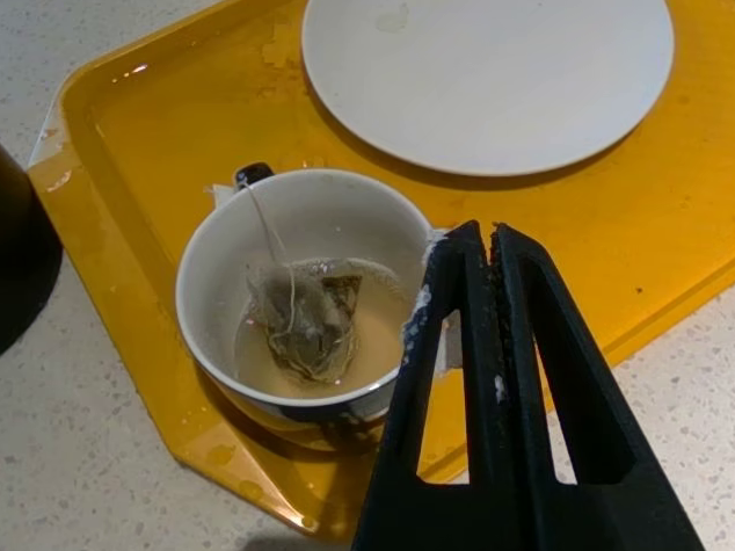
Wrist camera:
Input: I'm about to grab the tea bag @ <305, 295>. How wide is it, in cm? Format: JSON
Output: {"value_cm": 4.1}
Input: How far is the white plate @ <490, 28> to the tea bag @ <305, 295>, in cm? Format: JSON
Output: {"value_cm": 21.6}
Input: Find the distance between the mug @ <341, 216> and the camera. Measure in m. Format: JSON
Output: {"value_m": 0.287}
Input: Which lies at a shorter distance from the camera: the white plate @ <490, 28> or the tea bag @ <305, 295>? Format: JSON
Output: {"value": "tea bag"}
